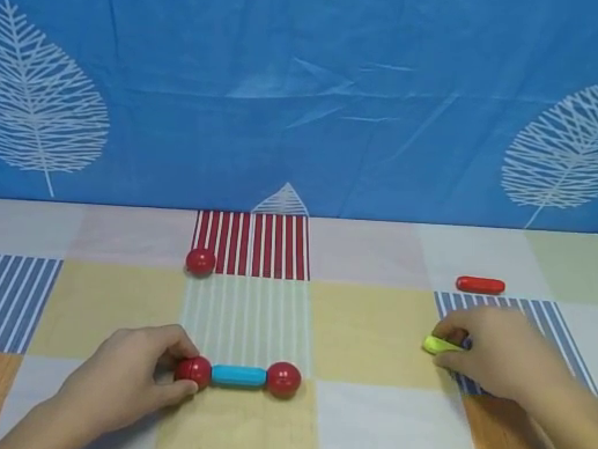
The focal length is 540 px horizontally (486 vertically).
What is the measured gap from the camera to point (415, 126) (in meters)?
0.644

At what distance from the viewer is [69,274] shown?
23.29 inches

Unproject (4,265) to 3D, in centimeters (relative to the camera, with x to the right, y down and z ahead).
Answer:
(-33.9, 5.2, 58.5)

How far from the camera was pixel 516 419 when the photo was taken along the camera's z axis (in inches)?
21.43

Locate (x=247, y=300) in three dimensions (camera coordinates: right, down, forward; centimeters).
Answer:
(-5.9, 9.6, 60.8)

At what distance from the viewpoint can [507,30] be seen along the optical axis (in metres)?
0.567

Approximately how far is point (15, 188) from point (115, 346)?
34.4 cm

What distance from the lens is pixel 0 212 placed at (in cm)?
64.3

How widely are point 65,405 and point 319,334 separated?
283mm

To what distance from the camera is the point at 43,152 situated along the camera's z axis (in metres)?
0.610

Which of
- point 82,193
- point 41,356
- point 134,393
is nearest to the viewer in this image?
point 134,393

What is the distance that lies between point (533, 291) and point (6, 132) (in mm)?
648

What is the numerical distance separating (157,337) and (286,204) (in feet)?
1.035

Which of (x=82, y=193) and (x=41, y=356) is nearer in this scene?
(x=41, y=356)

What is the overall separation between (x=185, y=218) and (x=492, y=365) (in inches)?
15.58

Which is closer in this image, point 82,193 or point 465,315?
point 465,315

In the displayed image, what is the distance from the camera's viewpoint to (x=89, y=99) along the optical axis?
1.850ft

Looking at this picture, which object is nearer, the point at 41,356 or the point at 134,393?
the point at 134,393

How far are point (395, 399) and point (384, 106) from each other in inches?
13.51

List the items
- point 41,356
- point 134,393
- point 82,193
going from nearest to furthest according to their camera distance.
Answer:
point 134,393 < point 41,356 < point 82,193

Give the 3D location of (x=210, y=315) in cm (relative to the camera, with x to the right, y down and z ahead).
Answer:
(-9.7, 11.1, 58.3)

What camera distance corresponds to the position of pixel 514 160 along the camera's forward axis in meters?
0.682

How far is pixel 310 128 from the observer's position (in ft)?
2.066
